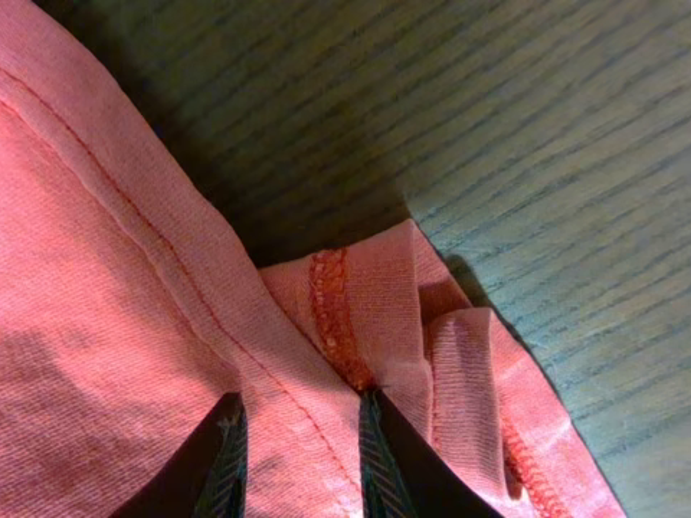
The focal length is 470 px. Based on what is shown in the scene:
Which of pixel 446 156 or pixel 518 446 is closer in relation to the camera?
pixel 446 156

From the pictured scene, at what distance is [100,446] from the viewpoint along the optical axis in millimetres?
101

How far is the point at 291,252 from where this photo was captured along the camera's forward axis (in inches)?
3.72

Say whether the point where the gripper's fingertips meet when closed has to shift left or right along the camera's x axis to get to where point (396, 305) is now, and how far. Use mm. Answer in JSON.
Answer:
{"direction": "right", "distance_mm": 19}

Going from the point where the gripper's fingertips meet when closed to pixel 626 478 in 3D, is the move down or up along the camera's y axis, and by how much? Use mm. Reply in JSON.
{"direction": "down", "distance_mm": 20}

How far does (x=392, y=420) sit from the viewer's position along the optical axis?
7.9 centimetres

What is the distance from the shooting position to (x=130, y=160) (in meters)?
0.082

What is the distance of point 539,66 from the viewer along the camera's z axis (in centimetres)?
8.4

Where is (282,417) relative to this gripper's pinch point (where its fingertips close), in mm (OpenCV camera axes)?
(-4, 1, 9)

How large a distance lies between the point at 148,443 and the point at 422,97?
9.4 centimetres

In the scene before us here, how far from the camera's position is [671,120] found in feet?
0.293

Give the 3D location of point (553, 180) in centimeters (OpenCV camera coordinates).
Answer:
(3.9, -1.5, 9.2)

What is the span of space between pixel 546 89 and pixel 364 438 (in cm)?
7.1

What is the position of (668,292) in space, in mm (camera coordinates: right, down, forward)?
(66, 7, 103)

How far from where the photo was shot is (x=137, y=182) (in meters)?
0.083

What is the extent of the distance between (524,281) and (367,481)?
0.051 m

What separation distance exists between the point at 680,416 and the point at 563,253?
53 mm

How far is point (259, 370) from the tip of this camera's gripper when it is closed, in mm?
14

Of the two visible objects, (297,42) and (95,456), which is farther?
(95,456)

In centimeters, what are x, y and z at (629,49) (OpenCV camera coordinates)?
(4.8, -3.6, 8.4)

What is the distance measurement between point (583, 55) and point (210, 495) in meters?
0.092

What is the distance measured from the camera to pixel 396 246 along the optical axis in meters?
0.090

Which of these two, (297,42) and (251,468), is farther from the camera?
(251,468)

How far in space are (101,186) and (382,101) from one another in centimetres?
5.4

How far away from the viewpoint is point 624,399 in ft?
0.371
